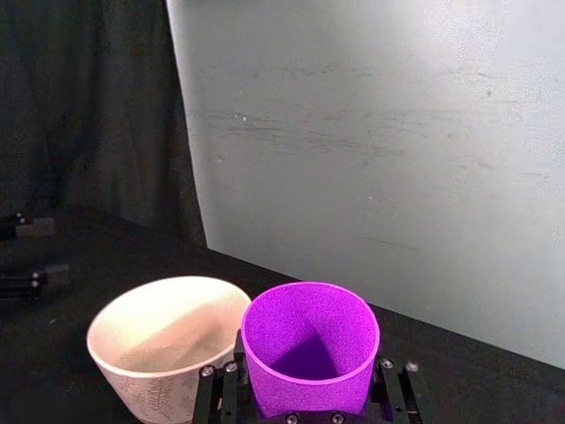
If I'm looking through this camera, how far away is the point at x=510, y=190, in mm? 579 mm
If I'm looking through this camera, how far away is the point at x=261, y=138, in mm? 826 mm
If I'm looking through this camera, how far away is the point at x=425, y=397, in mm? 124 mm
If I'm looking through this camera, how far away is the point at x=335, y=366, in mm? 160 mm
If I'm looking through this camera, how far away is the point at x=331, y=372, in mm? 161 mm
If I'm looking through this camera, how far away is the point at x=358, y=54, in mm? 649 mm
